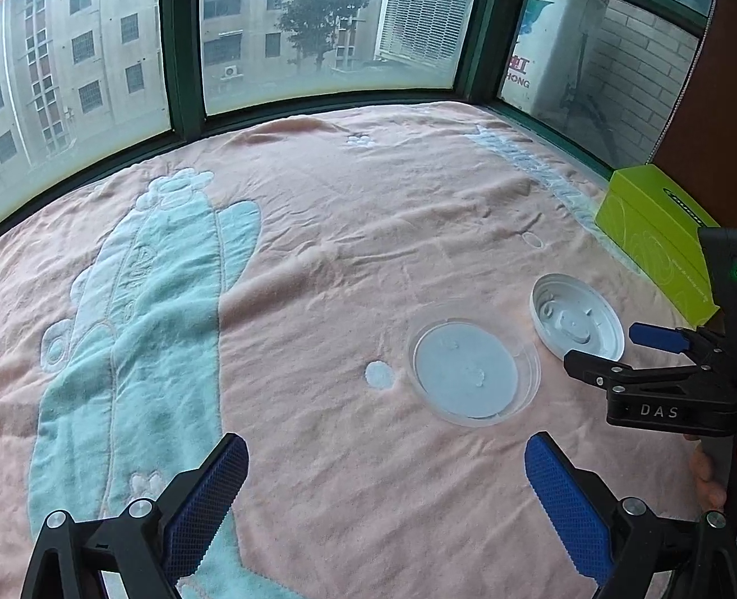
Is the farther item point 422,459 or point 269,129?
point 269,129

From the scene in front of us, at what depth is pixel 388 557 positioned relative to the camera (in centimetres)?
14.1

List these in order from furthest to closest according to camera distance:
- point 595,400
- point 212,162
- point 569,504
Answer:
point 212,162
point 595,400
point 569,504

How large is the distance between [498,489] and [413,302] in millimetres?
146

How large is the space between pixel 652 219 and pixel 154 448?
518 mm

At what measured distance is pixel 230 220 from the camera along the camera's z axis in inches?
12.31

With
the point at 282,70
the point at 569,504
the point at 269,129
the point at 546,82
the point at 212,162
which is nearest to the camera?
the point at 569,504

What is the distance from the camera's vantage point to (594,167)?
53.8 centimetres

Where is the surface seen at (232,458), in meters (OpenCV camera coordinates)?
(-0.043, 0.048, 0.093)

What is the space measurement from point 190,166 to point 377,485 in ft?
1.396

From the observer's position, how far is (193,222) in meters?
0.307

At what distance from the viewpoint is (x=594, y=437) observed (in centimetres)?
19.0

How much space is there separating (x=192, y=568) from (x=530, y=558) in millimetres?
178

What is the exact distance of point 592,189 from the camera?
1.485ft

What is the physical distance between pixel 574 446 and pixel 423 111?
0.605 m

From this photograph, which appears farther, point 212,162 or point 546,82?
point 546,82

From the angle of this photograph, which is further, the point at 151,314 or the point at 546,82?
the point at 546,82

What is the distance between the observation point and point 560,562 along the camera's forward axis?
0.134 meters

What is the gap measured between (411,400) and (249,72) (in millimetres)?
553

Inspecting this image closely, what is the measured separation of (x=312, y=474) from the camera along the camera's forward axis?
0.170 meters

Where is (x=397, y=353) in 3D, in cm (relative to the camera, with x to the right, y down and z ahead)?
(2.0, 3.6, 22.8)

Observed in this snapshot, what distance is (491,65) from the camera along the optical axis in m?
0.631

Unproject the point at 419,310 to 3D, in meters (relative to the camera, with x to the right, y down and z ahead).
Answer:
(0.038, 0.008, 0.253)
